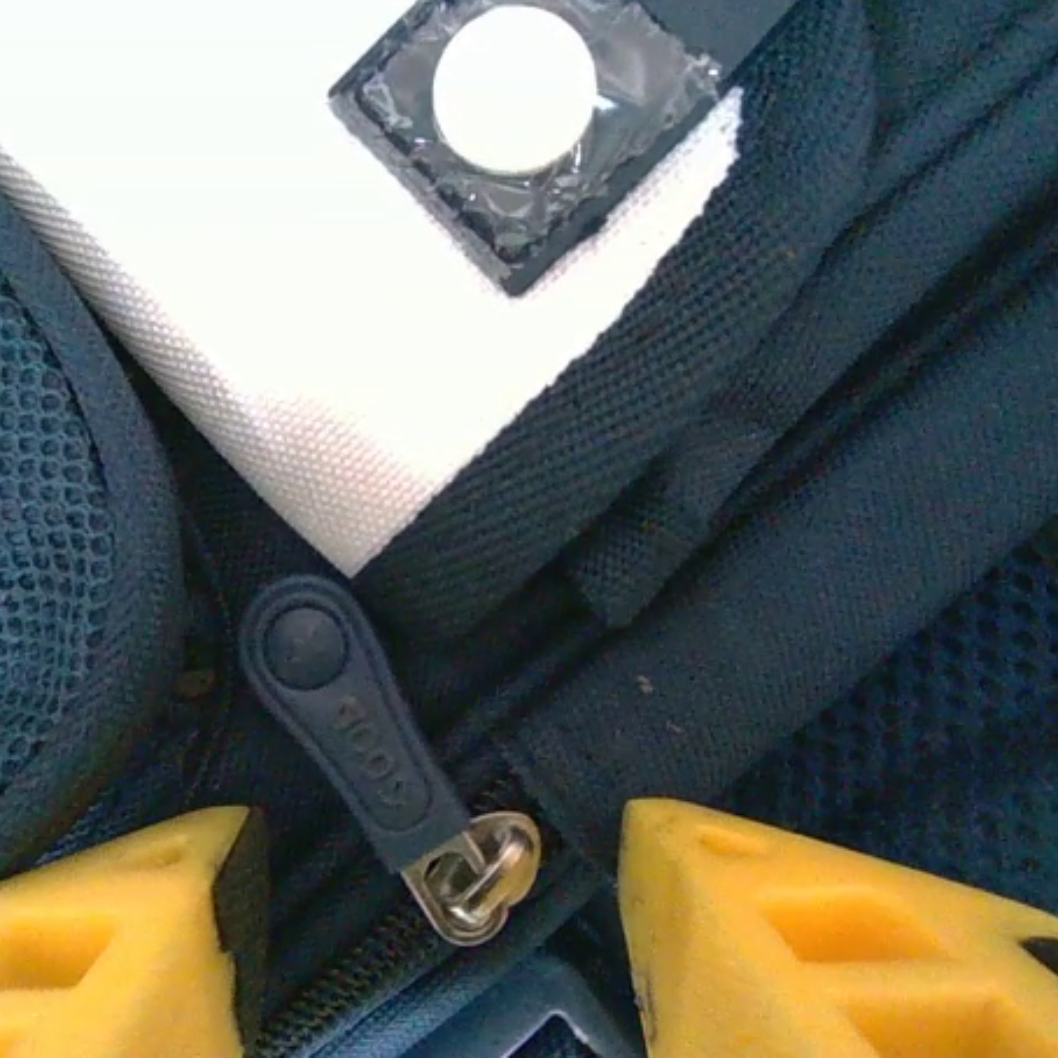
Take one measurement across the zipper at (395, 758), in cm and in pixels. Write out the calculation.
Actual size ≈ 4.2 cm
Edges: (266, 588), (510, 909)
Size in pixels = sqrt((510 - 266)^2 + (909 - 588)^2) = 403 px
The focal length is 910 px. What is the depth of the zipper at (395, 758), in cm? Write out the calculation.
Distance = focal length * actual size / size in pixels = 910 * 4.2 / 403 = 9.5 cm
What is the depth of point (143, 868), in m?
0.076
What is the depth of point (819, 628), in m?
0.088
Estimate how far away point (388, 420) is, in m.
0.084
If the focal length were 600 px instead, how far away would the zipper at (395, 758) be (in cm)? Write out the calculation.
Distance = focal length * actual size / size in pixels = 600 * 4.2 / 403 = 6.3 cm
